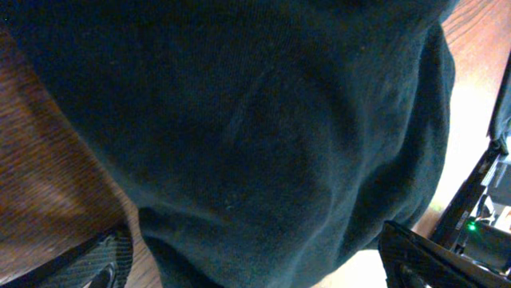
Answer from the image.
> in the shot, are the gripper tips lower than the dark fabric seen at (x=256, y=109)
yes
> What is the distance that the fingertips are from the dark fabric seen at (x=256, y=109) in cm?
about 4.7 cm
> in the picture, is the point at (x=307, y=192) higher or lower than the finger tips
higher
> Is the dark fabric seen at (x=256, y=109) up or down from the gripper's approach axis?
up
